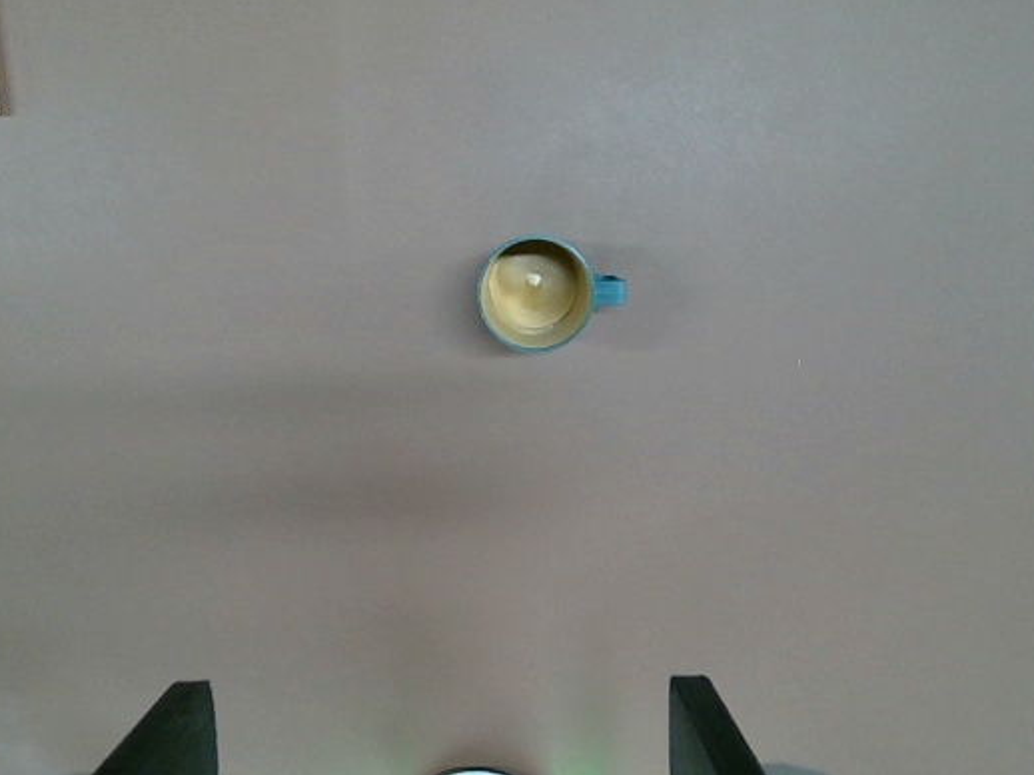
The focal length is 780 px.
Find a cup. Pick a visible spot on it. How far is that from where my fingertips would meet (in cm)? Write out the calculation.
Where the fingertips would meet: pixel (443, 692), depth ≈ 16.4 cm
Cup: pixel (539, 292), depth ≈ 63.3 cm
Forward = object depth − fingertip depth = 63.3 − 16.4 = 46.9 cm
Right of the fingertips ≈ 4.8 cm
Down from the fingertips ≈ -15.6 cm
Total distance = √(forward² + right² + down²) = √(46.9² + 4.8² + (-15.6)²) = 49.7 cm
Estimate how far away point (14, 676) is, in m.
0.74
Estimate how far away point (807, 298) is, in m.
0.63
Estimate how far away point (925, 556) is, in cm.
67.1
